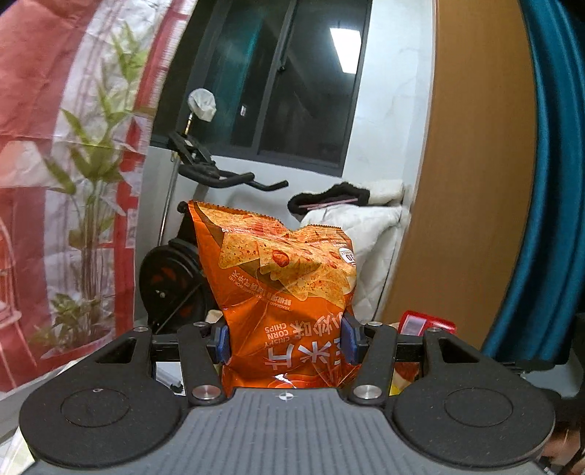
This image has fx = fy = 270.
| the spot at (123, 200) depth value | 862 mm |
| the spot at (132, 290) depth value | 949 mm |
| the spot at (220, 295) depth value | 114 mm |
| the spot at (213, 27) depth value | 1613 mm |
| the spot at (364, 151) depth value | 1196 mm |
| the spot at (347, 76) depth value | 1341 mm |
